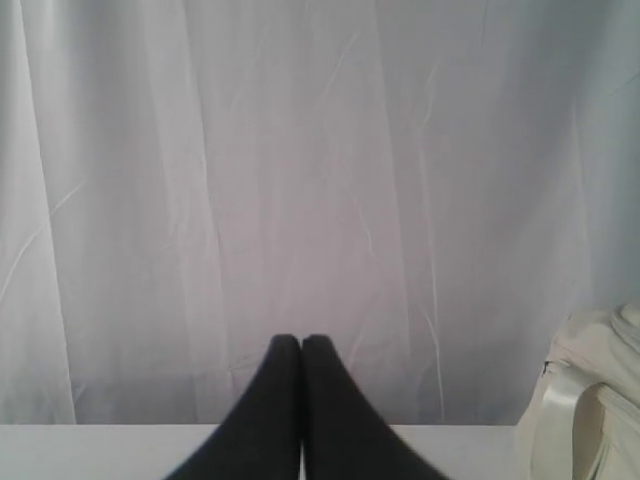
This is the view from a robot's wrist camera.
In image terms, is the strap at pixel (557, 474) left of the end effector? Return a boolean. false
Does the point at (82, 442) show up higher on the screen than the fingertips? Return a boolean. false
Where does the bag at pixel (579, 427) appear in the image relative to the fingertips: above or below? below
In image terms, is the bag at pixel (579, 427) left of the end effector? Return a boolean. false
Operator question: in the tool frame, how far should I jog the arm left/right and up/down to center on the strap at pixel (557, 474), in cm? right: 21.9 centimeters; down: 27.4 centimeters
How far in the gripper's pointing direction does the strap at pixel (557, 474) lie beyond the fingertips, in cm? about 24.8 centimeters
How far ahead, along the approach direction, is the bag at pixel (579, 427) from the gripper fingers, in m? about 0.253 meters
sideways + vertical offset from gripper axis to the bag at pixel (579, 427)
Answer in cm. right: 23.1 centimeters; down: 23.1 centimeters
